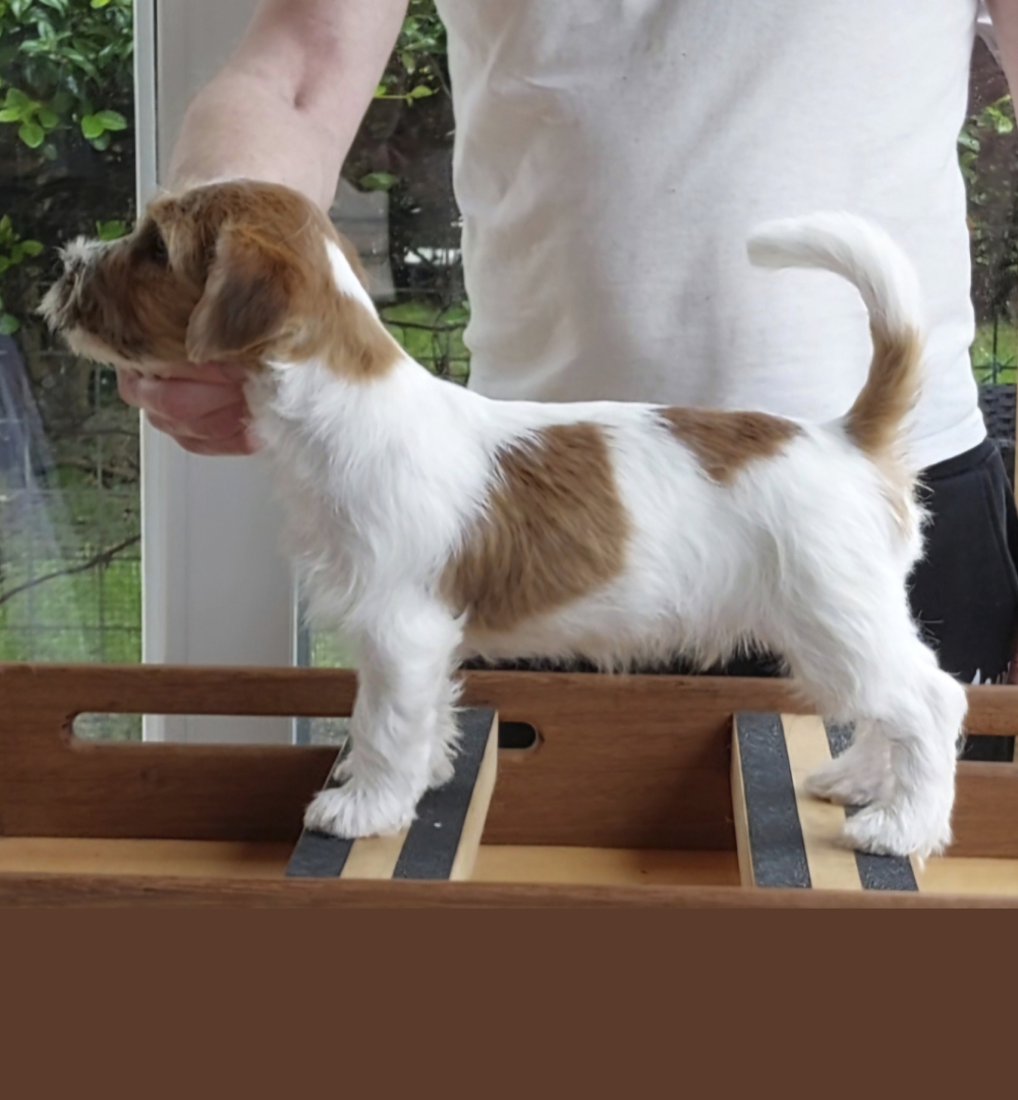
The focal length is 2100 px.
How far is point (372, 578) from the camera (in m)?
0.86
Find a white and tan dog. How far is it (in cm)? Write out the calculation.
Position in the image: (551, 504)
Edges: (50, 299), (960, 689)
Span in the image = √((960 − 50)² + (689 − 299)²) = 990 px
True span ≈ 41.0 cm
Distance from the camera = focal length × true span ÷ span in the image = 2100 × 41.0 ÷ 990 = 87.0 cm
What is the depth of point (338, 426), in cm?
85.4
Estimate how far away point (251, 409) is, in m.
0.86
